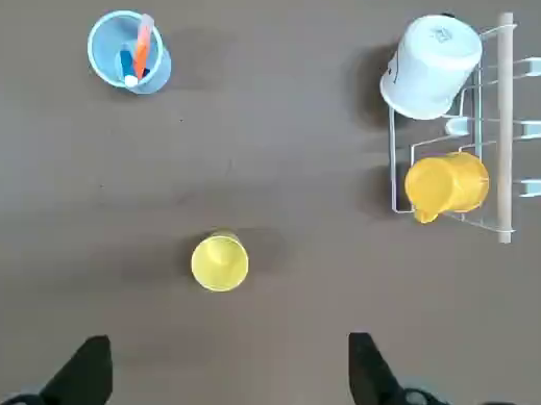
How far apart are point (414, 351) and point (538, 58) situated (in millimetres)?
457

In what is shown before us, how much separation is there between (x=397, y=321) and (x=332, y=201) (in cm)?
22.3

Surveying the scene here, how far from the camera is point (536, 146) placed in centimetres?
62.2

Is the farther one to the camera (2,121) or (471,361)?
(471,361)

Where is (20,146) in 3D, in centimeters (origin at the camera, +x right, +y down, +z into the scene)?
(-37.0, -8.3, 57.8)

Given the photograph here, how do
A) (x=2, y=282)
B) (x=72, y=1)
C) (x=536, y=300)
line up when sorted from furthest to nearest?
(x=536, y=300) > (x=2, y=282) > (x=72, y=1)

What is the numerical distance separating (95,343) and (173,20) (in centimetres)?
53.5

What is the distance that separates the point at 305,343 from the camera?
650 millimetres

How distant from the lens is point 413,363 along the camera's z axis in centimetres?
66.5

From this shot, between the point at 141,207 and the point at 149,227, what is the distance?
3.3 cm

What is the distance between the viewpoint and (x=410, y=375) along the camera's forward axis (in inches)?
26.30

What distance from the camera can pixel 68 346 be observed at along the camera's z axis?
0.628 metres

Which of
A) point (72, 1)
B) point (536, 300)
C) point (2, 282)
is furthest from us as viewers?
point (536, 300)

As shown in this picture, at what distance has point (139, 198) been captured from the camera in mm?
601

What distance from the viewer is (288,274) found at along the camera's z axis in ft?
2.072

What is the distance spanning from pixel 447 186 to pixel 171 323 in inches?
17.57

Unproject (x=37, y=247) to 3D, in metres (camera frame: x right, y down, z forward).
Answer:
(-0.357, 0.069, 0.602)

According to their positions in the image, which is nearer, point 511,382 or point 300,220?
point 300,220

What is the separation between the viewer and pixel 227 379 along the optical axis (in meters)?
0.652

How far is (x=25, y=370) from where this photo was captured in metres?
0.630

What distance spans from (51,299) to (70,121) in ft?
0.910

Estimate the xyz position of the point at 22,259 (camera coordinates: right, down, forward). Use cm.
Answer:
(-38.1, 8.8, 60.3)

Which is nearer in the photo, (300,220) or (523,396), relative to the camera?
(300,220)
